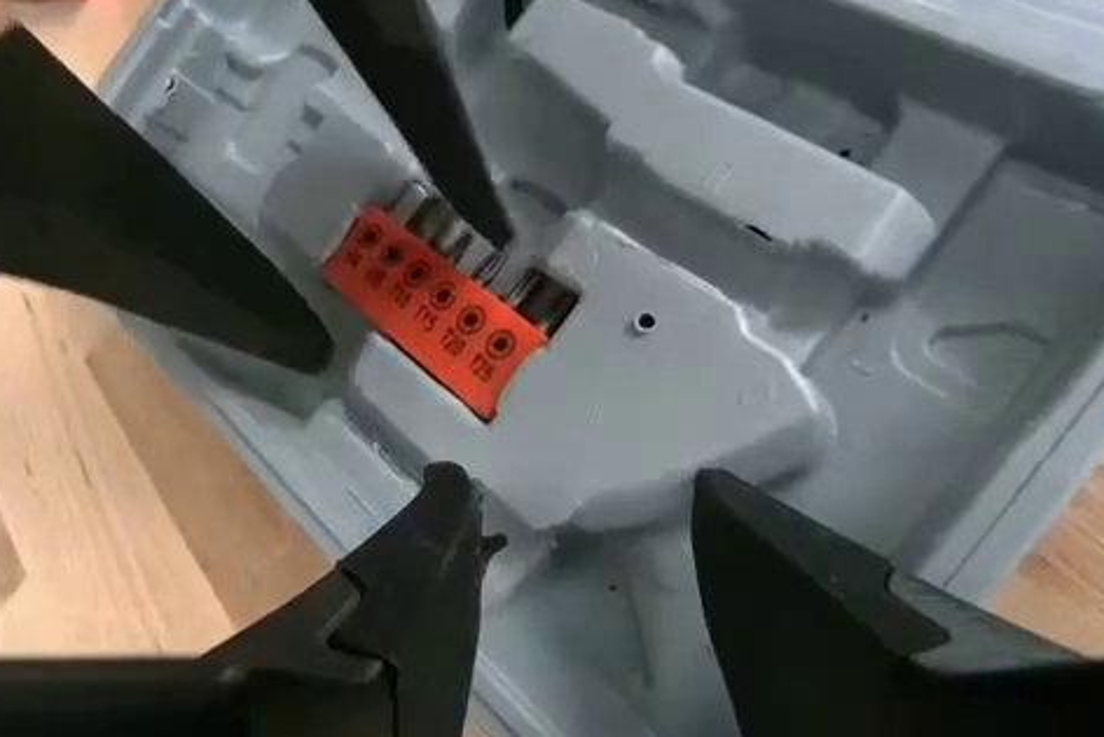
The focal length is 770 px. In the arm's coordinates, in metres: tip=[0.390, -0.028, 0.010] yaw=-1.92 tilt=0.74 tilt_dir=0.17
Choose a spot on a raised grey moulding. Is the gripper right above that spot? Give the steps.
Raised grey moulding: at (670, 389)
Spot straight below the gripper: (617, 513)
Gap right in the picture: about 0.009 m
Gap up in the picture: about 0.018 m
Picture right, in the arm's axes = (cos(yaw), sin(yaw)) = (cos(-1.92), sin(-1.92)) = (-0.342, -0.940)
Picture up, in the arm's axes = (-sin(yaw), cos(yaw)) = (0.940, -0.342)
Move = gap right * picture right + gap up * picture up = 0.009 * (-0.342, -0.940) + 0.018 * (0.940, -0.342) = (0.014, -0.015) m
Target = tip + move = (0.390, -0.028) + (0.014, -0.015) = (0.404, -0.043) m
Length of the move = sqrt(0.014^2 + (-0.015)^2) = 0.021 m
Lined up (within 0.02 m)? 0.021 >= 0.02, so no
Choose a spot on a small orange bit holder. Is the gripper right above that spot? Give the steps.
Small orange bit holder: at (447, 302)
Spot straight below the gripper: (617, 513)
Gap right in the picture: about -0.030 m
Gap up in the picture: about 0.039 m
Picture right, in the arm's axes = (cos(yaw), sin(yaw)) = (cos(-1.92), sin(-1.92)) = (-0.342, -0.940)
Picture up, in the arm's axes = (-sin(yaw), cos(yaw)) = (0.940, -0.342)
Move = gap right * picture right + gap up * picture up = -0.030 * (-0.342, -0.940) + 0.039 * (0.940, -0.342) = (0.047, 0.015) m
Target = tip + move = (0.390, -0.028) + (0.047, 0.015) = (0.437, -0.013) m
Length of the move = sqrt(0.047^2 + 0.015^2) = 0.049 m
Lined up (within 0.02 m)? 0.049 >= 0.02, so no
